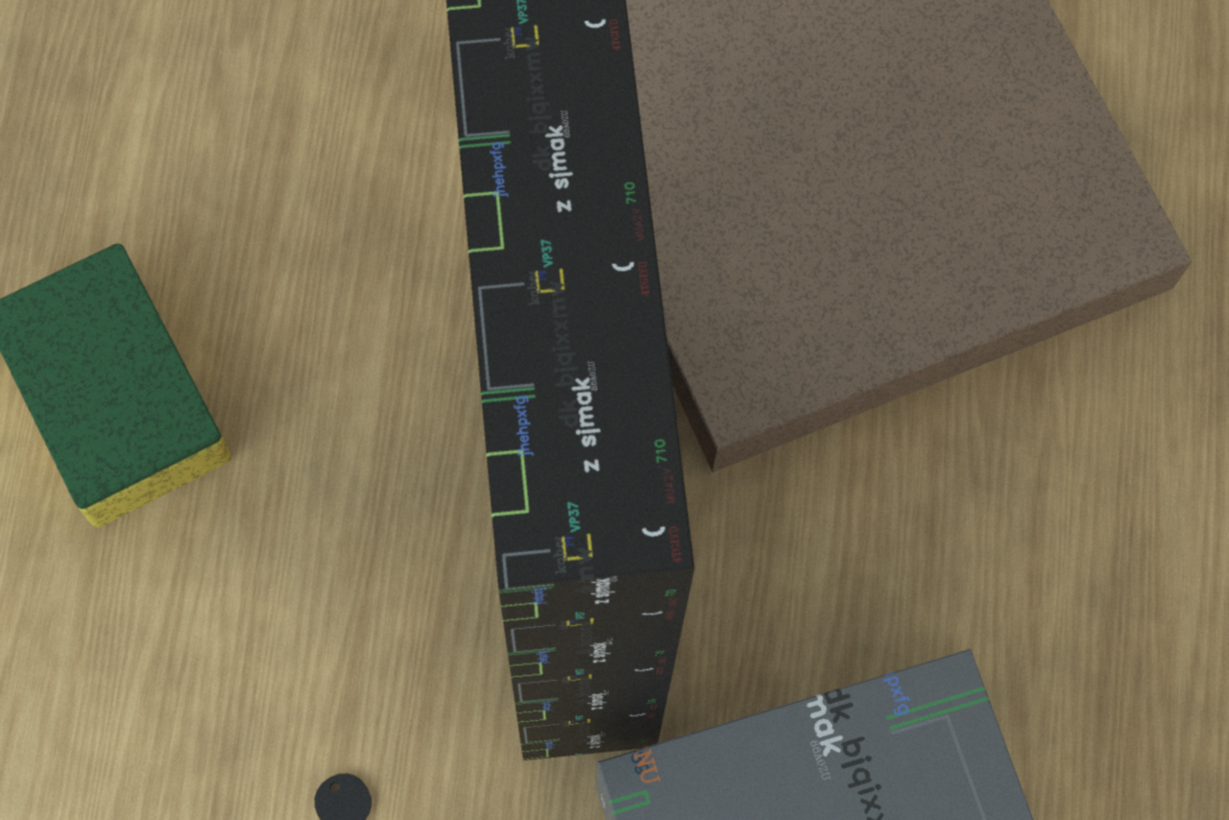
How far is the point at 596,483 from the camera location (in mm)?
599

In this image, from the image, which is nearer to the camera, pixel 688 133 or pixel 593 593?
pixel 593 593

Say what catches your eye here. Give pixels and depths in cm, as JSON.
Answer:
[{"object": "sponge", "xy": [108, 386], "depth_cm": 87.9}]

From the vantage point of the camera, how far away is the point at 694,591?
35.07 inches

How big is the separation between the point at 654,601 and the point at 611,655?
0.070m

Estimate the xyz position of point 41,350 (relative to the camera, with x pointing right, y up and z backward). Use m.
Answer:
(-0.244, 0.025, -0.884)

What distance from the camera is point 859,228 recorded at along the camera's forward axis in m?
0.912

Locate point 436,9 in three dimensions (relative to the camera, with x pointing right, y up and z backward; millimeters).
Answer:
(-84, 189, -981)

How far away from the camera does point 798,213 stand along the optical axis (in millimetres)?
914

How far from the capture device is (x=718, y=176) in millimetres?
919

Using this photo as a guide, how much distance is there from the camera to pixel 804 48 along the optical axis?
3.086 ft

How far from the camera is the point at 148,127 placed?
958mm

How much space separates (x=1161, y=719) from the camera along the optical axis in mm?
876

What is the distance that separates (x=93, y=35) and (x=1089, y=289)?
0.473m

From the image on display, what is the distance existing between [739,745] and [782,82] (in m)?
0.308

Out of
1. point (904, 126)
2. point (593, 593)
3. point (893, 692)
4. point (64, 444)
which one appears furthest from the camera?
point (904, 126)
